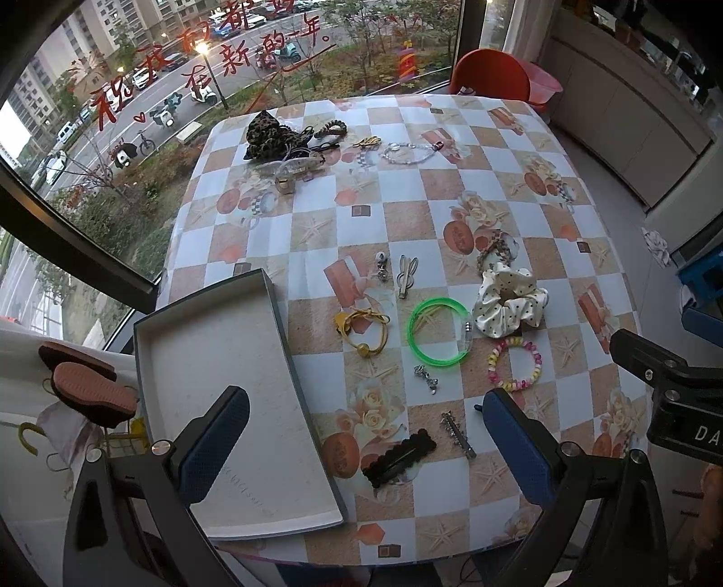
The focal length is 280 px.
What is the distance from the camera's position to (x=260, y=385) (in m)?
0.292

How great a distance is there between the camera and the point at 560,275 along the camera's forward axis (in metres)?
0.322

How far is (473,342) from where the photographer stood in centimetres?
30.3

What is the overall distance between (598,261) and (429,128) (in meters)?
0.373

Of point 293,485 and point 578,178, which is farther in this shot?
point 578,178

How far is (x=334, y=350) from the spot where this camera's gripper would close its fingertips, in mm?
181

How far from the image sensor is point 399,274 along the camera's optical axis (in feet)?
1.088

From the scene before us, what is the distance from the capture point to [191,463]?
6.2 cm

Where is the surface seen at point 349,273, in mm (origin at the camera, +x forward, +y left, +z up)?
(336, 18, 42)

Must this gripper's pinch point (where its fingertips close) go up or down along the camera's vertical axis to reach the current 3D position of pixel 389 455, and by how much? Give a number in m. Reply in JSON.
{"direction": "down", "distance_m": 0.122}

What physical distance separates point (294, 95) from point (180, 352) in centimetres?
207.3

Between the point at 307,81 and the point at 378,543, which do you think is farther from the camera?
the point at 307,81

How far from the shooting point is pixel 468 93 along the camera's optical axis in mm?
813

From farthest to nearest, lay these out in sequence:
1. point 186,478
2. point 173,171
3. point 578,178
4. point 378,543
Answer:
1. point 173,171
2. point 578,178
3. point 378,543
4. point 186,478

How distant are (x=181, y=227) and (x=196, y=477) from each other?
438 mm

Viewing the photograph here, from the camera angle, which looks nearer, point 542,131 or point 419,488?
point 419,488

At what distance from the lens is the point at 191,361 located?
30.0 cm

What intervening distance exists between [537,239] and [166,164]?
2.156 meters

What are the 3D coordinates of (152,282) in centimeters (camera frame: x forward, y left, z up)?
(75.6, 73.4, 8.9)

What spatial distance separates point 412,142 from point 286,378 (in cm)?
41.3

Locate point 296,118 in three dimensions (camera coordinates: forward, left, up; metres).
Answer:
(0.453, 0.137, 0.379)

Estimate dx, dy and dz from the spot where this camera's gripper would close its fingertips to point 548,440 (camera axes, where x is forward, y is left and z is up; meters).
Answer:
(-0.062, -0.059, -0.008)

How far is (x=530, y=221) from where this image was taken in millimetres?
351

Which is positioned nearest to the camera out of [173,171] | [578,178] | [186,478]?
[186,478]

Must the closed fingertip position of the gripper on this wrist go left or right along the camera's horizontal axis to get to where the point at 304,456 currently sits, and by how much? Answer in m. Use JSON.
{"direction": "left", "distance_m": 0.065}

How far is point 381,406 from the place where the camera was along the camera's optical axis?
286mm

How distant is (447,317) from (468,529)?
260 millimetres
